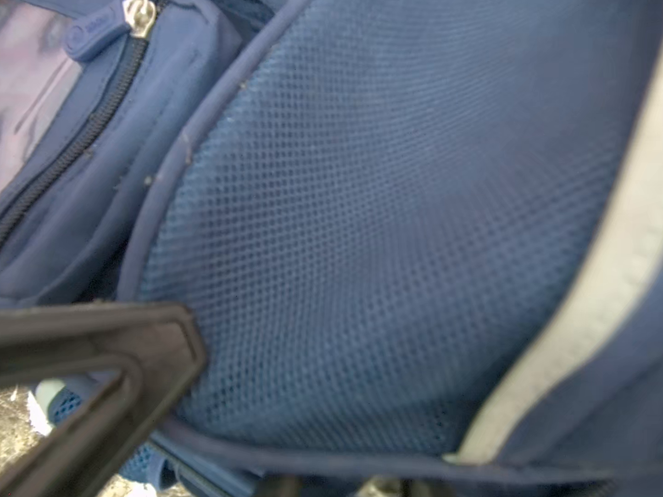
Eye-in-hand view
### depth from camera for pixel <263, 56>
Looks like 75 mm.

### How far away from the viewer does pixel <473, 112> sit?
I'd say 64 mm.

### I'd like the distance from the camera to pixel <196, 278>.
About 71 mm from the camera.

### Tell me how far it is between pixel <289, 63> and pixel <473, 112>.
Approximately 44 mm.

### How much more distant from the viewpoint is pixel <132, 157> than pixel <289, 63>?
Roughly 29 mm.

### Can you tell me which is farther away, pixel <91, 40> or pixel <399, 133>?
Pixel <91, 40> sits farther back.

### Judging from the image, how far is pixel <132, 157> from pixel <263, 56>?
Best guess: 57 mm.

### How far is pixel <196, 278> away from pixel <399, 133>?
About 55 mm apart.

